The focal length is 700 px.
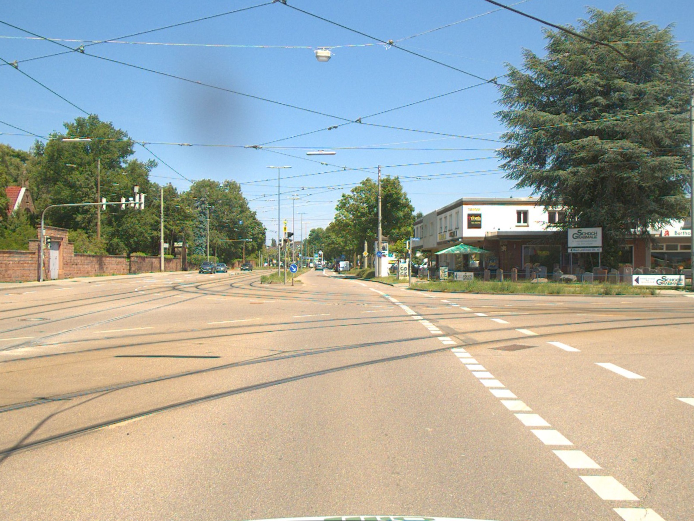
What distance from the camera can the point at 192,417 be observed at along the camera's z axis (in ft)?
23.1

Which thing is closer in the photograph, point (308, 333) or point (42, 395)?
point (42, 395)

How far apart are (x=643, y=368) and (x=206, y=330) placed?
31.5 ft

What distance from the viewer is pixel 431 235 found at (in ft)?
258

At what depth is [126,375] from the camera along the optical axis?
959 centimetres

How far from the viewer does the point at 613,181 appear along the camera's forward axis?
150 ft

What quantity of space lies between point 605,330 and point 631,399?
8.75m

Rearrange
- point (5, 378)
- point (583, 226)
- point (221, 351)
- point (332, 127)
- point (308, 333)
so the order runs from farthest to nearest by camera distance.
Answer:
1. point (583, 226)
2. point (332, 127)
3. point (308, 333)
4. point (221, 351)
5. point (5, 378)

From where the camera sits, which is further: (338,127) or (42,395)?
(338,127)

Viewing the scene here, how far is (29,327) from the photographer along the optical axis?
56.1ft

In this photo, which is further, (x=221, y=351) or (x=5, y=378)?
(x=221, y=351)

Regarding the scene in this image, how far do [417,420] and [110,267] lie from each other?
66291 millimetres

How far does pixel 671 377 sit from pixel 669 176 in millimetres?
37923

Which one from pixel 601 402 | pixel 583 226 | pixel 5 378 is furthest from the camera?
pixel 583 226

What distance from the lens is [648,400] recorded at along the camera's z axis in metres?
8.17

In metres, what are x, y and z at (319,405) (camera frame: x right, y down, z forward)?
(-0.30, 1.53, 7.78)

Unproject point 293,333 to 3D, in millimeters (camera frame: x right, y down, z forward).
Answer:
(-1164, 1531, 15390)

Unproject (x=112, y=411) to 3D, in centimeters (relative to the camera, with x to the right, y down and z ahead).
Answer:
(-241, 148, 720)

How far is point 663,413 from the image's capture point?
7417mm

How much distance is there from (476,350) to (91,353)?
670 centimetres

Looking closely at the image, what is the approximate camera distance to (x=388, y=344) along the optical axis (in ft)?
44.6

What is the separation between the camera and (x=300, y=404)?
776 centimetres

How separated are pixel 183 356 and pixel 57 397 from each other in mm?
3606
